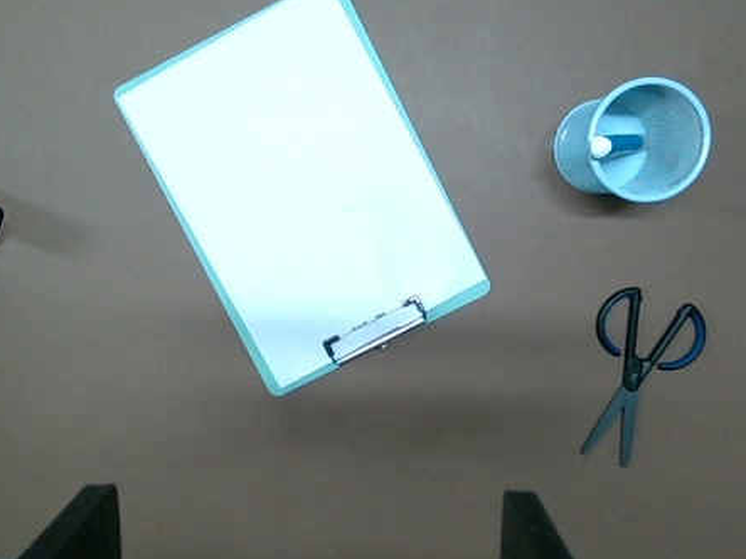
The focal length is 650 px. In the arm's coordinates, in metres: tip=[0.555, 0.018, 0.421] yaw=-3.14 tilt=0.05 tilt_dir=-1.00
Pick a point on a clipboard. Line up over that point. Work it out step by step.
Clipboard: pixel (275, 132)
Going straight down, the gripper lands at: (356, 302)
Gap right in the image ≈ -0.069 m
Gap up in the image ≈ 0.152 m
Image right, in the arm's axes = (cos(yaw), sin(yaw)) = (cos(-3.14), sin(-3.14)) = (-1.000, -0.002)
Image up, in the arm's axes = (-sin(yaw), cos(yaw)) = (0.002, -1.000)
Move = gap right * image right + gap up * image up = -0.069 * (-1.000, -0.002) + 0.152 * (0.002, -1.000) = (0.069, -0.152) m
Goal = tip + move = (0.555, 0.018) + (0.069, -0.152) = (0.624, -0.134) m
Distance to move = sqrt(0.069^2 + (-0.152)^2) = 0.167 m
Lined up to begin with (within 0.02 m)? 0.167 >= 0.02, so no
